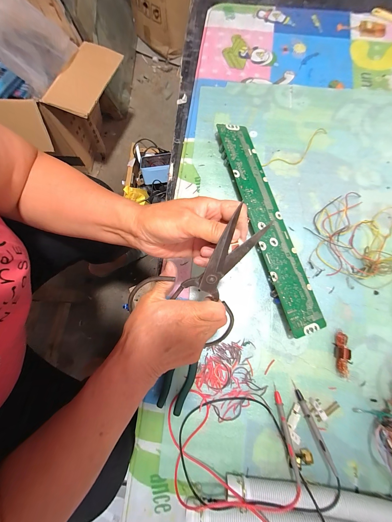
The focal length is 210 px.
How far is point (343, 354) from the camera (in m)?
0.39
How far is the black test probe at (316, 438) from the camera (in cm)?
36.7
